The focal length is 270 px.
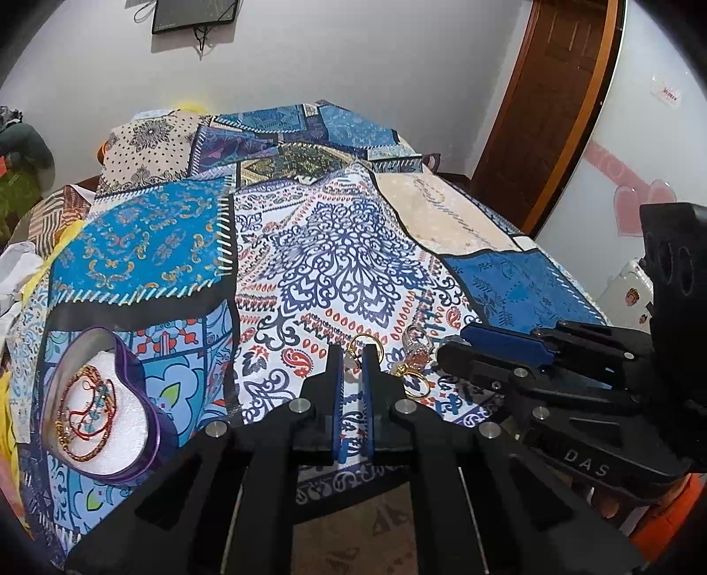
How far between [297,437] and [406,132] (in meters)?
1.914

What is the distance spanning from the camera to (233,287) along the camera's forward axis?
0.193 metres

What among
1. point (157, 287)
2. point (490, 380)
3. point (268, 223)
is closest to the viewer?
point (490, 380)

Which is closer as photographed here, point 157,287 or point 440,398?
point 440,398

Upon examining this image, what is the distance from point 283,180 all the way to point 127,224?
19.8cm

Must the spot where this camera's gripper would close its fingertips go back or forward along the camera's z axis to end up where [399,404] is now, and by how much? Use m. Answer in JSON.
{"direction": "back", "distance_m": 0.051}

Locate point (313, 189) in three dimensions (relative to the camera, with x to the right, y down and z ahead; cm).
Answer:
(-4.4, -10.4, 28.2)

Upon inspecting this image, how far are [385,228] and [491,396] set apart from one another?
16.2cm

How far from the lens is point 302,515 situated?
0.076 metres

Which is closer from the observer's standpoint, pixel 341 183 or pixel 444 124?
pixel 341 183

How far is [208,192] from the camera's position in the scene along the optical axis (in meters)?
0.311

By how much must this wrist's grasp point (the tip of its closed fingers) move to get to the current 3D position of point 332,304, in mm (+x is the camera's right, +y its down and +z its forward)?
(-13, -23, 32)

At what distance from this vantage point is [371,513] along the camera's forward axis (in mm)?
79

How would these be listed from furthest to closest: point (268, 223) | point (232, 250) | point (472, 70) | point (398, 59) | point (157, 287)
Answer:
point (472, 70), point (398, 59), point (268, 223), point (232, 250), point (157, 287)

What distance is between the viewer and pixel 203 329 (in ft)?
0.569

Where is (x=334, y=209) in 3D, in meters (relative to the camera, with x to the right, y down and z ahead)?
(-0.018, -0.070, 0.243)

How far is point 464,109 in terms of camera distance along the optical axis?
5.182ft

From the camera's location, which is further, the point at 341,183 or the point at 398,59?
the point at 398,59

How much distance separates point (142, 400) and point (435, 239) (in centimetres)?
27.4

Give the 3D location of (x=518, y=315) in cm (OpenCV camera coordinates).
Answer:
(13.5, 2.4, 19.3)

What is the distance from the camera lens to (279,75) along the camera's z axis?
1.038m

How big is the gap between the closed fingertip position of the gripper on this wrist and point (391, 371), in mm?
26

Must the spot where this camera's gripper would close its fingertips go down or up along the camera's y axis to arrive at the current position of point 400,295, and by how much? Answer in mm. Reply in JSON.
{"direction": "up", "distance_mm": 28}

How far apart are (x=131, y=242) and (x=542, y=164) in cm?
198.9

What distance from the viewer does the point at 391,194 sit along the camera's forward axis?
0.299 meters

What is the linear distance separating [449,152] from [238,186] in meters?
1.999

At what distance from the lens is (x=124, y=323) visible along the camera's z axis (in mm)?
159
